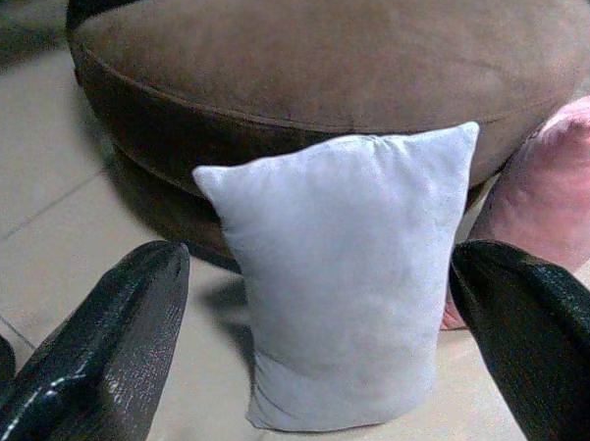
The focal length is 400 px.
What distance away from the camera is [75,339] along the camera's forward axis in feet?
0.200

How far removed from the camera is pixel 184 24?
455 mm

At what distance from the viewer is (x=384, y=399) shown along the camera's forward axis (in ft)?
1.584

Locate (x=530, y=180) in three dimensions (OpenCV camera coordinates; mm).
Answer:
(289, -49, 493)

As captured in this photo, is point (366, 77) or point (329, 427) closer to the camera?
point (366, 77)

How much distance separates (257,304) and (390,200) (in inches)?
6.88

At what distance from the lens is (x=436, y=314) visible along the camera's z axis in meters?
0.443

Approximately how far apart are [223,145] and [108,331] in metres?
0.408

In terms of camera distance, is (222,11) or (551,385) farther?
(222,11)

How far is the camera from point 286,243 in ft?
1.221

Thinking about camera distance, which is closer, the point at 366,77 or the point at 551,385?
the point at 551,385

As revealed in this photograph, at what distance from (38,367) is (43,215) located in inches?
34.14

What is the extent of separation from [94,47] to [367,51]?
1.071 ft

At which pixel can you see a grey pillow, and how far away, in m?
(344, 277), 0.383 m

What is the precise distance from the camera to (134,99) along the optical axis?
0.463 metres

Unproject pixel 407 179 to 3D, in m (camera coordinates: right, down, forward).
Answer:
(0.108, -0.039, 0.384)

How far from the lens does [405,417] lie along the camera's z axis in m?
0.586

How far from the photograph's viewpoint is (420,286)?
0.407 metres
